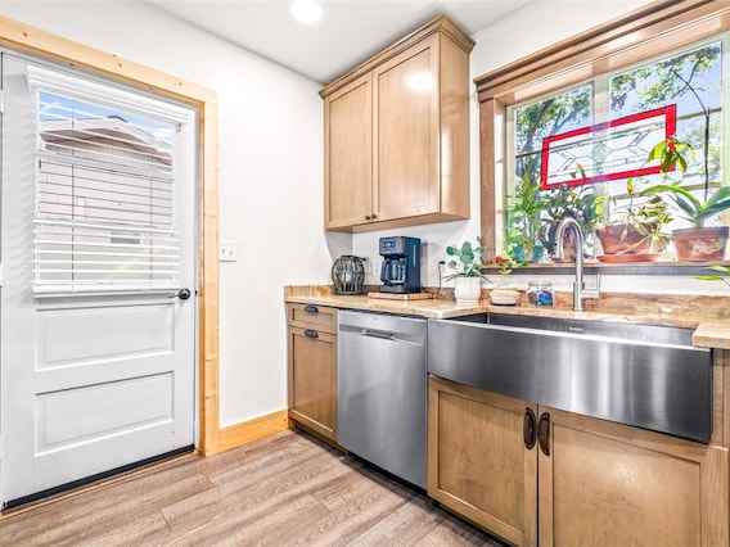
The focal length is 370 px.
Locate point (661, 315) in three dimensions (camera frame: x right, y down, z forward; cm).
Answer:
(121, 17, 158)

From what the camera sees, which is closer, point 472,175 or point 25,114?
point 25,114

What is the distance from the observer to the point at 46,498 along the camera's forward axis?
167 centimetres

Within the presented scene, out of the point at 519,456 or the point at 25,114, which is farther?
the point at 25,114

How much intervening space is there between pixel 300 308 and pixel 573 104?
1.99 meters

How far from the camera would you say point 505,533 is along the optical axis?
1388 millimetres

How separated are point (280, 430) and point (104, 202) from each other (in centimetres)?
175

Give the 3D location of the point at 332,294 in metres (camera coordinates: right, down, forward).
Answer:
(-0.26, 0.16, 2.85)

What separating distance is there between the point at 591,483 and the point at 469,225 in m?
1.48

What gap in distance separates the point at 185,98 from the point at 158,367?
1.56 metres

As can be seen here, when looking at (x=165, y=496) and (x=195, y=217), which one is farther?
(x=195, y=217)

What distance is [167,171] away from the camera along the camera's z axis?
6.79 ft

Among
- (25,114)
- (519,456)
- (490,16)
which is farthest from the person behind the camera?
(490,16)

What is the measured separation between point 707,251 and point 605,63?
1.01 m

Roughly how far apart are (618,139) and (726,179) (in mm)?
472

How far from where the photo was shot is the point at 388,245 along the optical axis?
2.32 meters

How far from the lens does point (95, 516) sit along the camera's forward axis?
1.57m

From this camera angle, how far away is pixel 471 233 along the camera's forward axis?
7.60ft

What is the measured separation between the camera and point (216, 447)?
7.14 feet

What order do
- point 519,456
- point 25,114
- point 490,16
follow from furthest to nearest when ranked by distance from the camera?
point 490,16
point 25,114
point 519,456

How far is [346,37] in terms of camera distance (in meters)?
2.28

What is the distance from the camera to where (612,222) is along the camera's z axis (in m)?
1.88

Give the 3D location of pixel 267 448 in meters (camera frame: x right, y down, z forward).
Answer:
(-0.60, 1.07, 2.24)
